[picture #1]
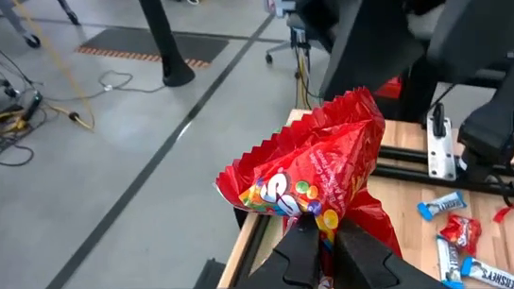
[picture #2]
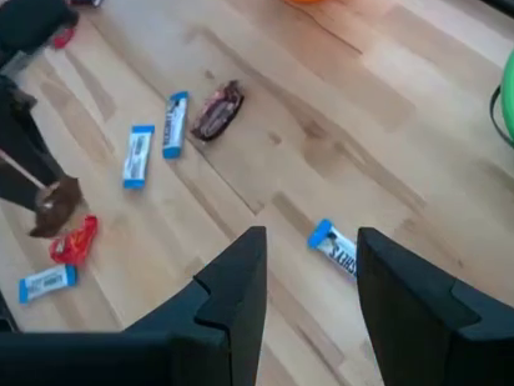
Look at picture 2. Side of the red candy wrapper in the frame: left.
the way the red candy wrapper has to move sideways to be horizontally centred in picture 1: left.
